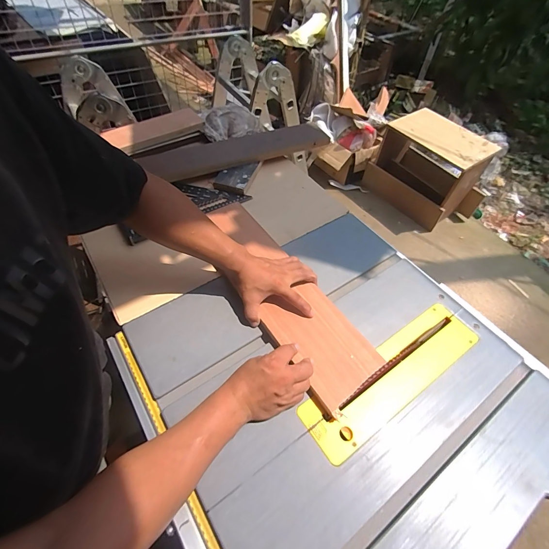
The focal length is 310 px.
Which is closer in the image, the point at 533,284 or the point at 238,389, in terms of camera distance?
the point at 238,389

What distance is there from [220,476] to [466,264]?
196.1 cm

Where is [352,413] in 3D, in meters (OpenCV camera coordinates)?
(0.122, 0.217, 0.486)

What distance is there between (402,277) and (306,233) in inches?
9.05

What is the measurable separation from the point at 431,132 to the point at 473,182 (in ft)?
1.270

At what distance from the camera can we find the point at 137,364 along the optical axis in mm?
527

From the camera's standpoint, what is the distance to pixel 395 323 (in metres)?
0.588

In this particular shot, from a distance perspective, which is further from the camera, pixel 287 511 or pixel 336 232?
pixel 336 232

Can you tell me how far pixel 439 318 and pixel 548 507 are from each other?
1255mm

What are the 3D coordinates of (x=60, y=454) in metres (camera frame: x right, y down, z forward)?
(-0.204, 0.172, 0.297)

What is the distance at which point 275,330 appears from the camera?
0.540 meters

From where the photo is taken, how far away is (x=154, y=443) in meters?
0.366

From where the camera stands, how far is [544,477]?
1.474 feet

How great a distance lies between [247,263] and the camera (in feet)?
1.830

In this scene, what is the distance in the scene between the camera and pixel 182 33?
1666mm

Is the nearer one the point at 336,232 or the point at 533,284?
the point at 336,232

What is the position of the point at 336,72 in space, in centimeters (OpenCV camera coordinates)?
(47.2, -154.1, 237.2)

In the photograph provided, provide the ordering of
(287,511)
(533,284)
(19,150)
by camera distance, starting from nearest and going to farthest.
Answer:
1. (19,150)
2. (287,511)
3. (533,284)

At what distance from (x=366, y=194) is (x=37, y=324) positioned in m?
2.254

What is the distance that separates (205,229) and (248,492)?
1.284ft

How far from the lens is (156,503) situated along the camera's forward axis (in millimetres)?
317

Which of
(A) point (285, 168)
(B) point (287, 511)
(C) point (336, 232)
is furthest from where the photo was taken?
(A) point (285, 168)

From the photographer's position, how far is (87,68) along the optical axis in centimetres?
118.3
